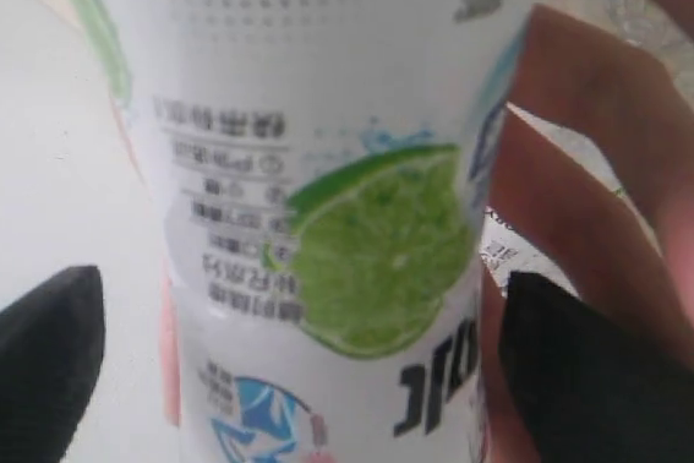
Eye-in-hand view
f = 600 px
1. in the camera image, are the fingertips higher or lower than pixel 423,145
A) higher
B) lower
B
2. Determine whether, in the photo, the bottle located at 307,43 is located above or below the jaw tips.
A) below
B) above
B
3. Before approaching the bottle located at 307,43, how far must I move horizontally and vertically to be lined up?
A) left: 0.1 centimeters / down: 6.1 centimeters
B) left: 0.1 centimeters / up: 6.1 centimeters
B
